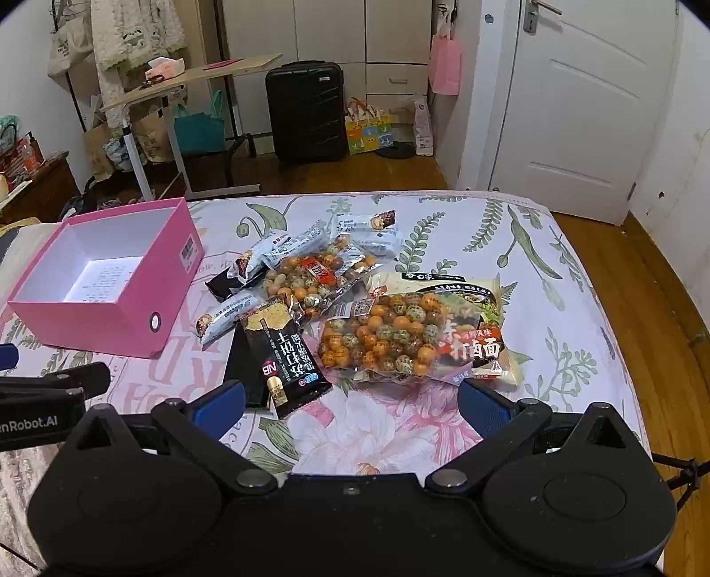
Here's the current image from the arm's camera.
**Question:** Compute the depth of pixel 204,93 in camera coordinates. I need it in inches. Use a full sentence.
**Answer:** In camera coordinates, pixel 204,93 has a depth of 56.8 inches.

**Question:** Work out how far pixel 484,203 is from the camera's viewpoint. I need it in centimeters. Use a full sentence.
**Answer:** The z-distance from the camera to pixel 484,203 is 55.2 centimeters.

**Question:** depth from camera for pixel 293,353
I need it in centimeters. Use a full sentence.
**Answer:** The camera is separated from pixel 293,353 by 33.5 centimeters.

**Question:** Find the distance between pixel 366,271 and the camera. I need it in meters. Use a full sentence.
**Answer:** From the lens, pixel 366,271 is about 0.404 meters away.

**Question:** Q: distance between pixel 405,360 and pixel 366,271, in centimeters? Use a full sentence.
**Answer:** The actual distance between pixel 405,360 and pixel 366,271 is close to 15.5 centimeters.

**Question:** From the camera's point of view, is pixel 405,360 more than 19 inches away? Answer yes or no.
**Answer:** no

